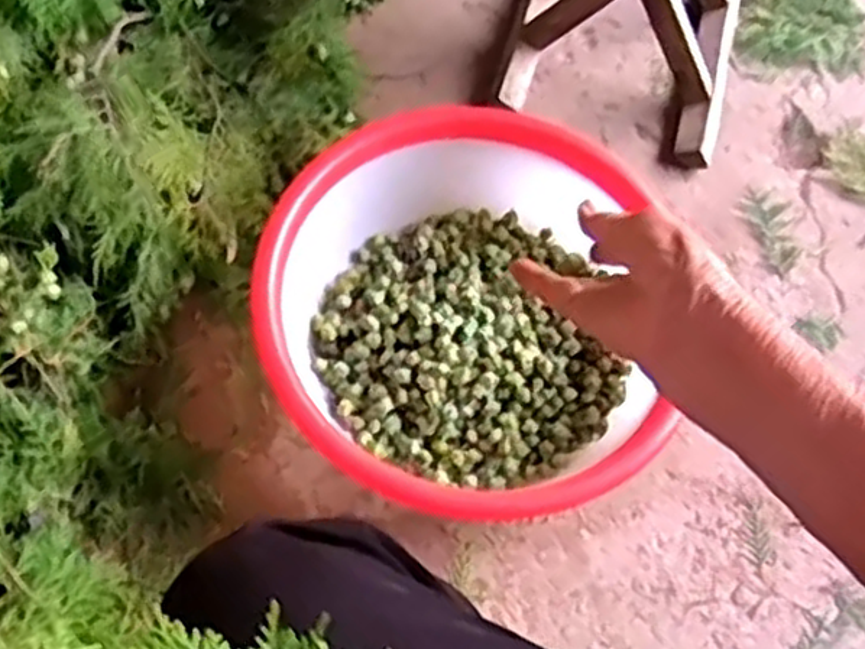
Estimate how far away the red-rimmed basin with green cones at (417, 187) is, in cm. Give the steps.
Opposite edges: (275, 401), (669, 403)
Actual size ≈ 33.8 cm
Apparent size = √((669 − 275)² + (403 − 401)²) = 394 px
Focal length ≈ 980 px
Depth = focal length × actual size ÷ apparent size = 980 × 33.8 ÷ 394 = 84.1 cm
